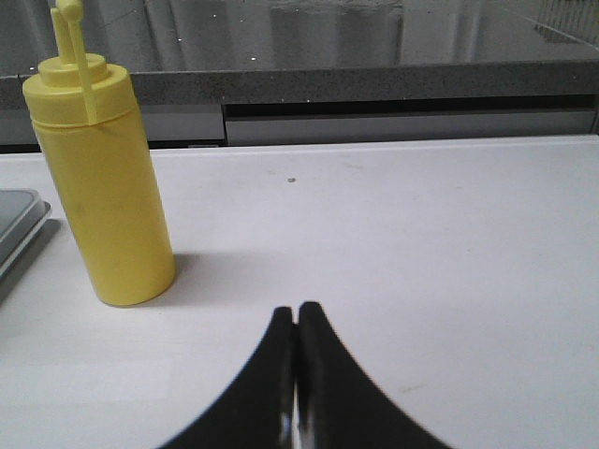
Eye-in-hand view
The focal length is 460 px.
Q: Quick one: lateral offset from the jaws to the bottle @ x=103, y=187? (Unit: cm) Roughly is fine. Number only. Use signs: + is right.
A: -12
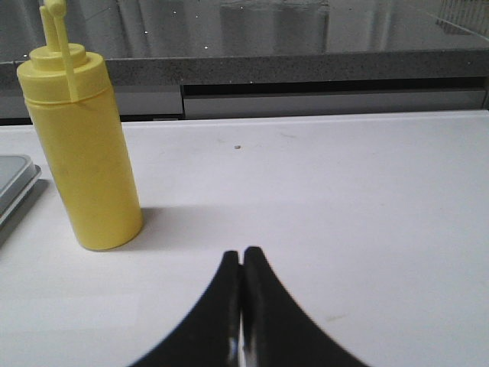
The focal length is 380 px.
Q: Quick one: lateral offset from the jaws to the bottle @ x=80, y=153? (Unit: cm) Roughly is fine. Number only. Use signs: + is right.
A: -13
